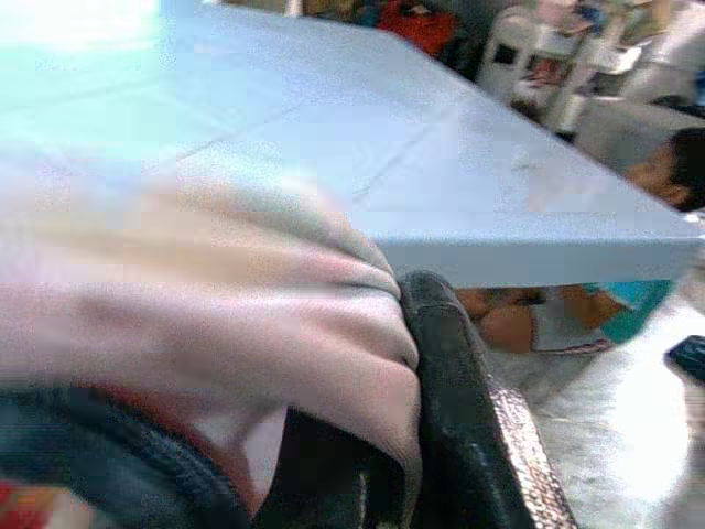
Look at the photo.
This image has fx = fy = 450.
Input: Estimate, in the real 3D scene, the distance from the spot at pixel (356,125) to the spot at pixel (278,231). I need it in cm. Return JSON.
Output: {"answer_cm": 37.1}
Input: Estimate depth: the spot at pixel (356,125). I need it in cm. Return JSON.
Output: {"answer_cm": 42.5}
Input: When you look at this picture and think about how far things are from the camera, which would you say is nearer, the spot at pixel (278,231) or the spot at pixel (512,256)? Return JSON.
Output: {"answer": "spot at pixel (278,231)"}
Input: How far does the camera sit from the spot at pixel (353,257)? I need it in cm. Return JSON.
Output: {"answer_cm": 7.7}
Input: What is the depth value of the spot at pixel (490,222)? I need it in cm. Return JSON.
Output: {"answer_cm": 31.5}
